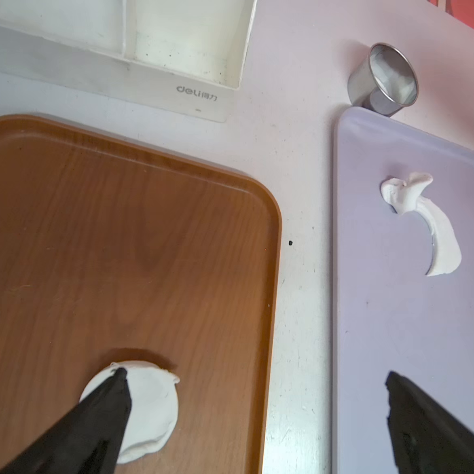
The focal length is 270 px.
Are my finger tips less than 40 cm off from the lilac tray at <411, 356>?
yes
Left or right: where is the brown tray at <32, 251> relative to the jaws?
The lateral correction needed for the brown tray at <32, 251> is to the left.
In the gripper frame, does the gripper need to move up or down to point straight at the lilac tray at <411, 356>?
To aim directly at the lilac tray at <411, 356>, the end effector must shift, in its own frame, down.
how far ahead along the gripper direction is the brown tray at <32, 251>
To be level with the brown tray at <32, 251>, the gripper must still advance 9.4 cm.
